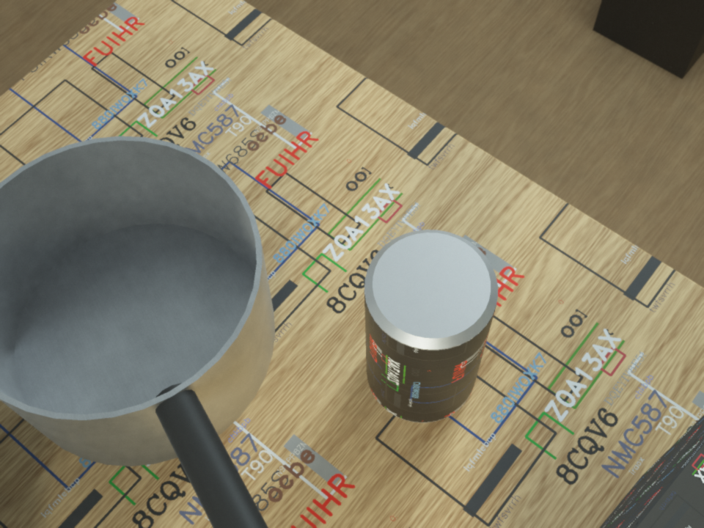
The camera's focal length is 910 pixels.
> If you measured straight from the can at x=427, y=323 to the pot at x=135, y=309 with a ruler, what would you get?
22.1 centimetres.
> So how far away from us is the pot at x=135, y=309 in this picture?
57.2 centimetres.
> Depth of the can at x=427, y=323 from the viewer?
43.5 centimetres.
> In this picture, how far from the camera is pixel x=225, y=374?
47.8 centimetres.
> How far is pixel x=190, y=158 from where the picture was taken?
51.9 centimetres.
